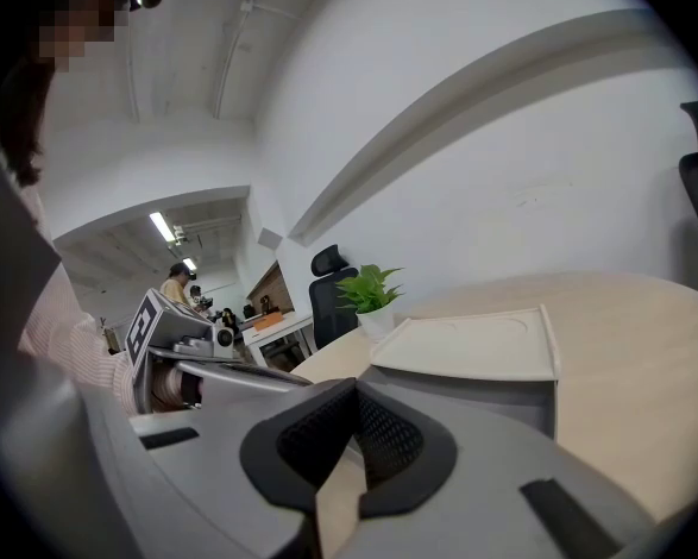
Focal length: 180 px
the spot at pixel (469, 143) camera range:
0.520 m
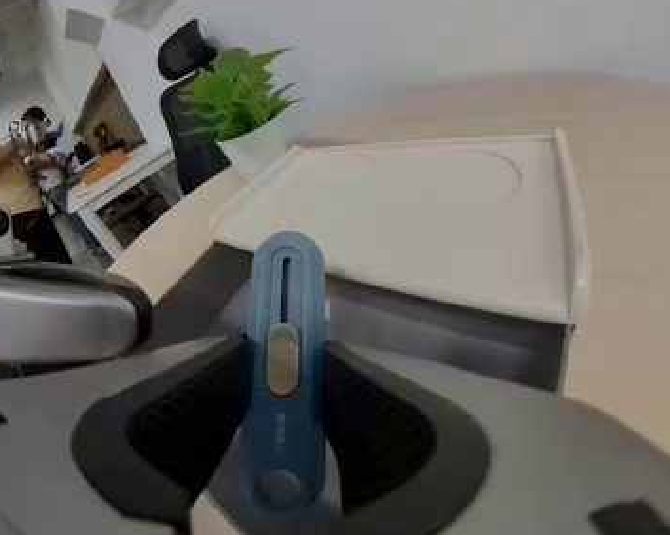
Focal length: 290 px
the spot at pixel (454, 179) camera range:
0.182 m
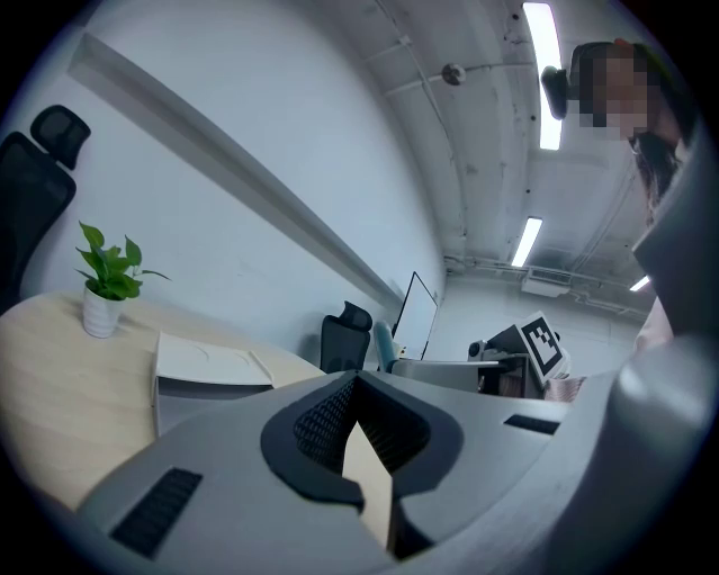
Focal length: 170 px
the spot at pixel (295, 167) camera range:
0.746 m
